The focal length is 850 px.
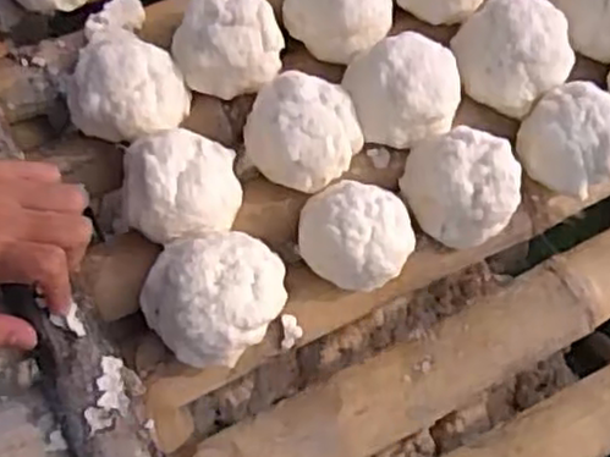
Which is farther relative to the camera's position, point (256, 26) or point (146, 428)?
point (256, 26)

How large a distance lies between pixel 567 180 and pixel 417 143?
0.105 metres

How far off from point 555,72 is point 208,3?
0.236 metres

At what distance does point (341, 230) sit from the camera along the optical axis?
50.9cm

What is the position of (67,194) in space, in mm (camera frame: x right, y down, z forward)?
(-138, -20, 489)

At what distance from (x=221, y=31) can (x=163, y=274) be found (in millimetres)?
158

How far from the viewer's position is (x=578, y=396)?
1.846ft

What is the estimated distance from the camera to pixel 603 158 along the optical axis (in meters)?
0.561

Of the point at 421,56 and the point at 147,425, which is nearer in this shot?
the point at 147,425

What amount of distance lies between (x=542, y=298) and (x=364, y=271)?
13.7 centimetres

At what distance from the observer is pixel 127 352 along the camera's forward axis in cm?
52.0

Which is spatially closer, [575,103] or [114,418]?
[114,418]

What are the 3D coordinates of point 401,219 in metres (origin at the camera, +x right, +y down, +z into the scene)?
(0.060, -0.006, 0.532)

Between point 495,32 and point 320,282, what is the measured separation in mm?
203

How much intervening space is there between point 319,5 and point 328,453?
29.0 centimetres

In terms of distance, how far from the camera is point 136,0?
0.573m

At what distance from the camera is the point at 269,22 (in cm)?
54.4

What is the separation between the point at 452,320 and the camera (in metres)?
0.565

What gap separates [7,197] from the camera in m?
0.476

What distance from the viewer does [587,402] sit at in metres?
0.561

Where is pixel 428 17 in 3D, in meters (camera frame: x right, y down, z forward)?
(0.088, -0.150, 0.608)
